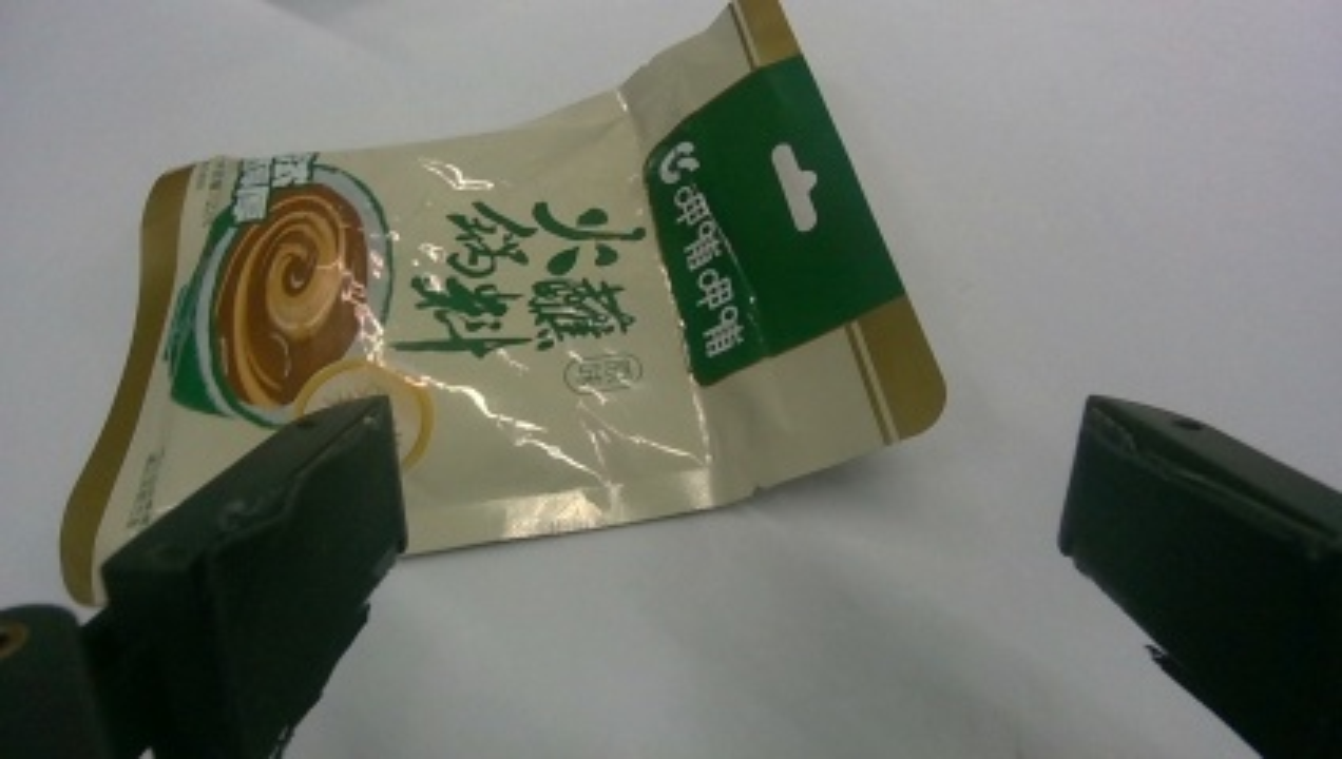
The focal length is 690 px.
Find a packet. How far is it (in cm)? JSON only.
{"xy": [599, 276], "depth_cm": 16.9}
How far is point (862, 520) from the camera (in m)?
0.142
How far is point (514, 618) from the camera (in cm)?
13.4
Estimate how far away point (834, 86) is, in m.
0.212
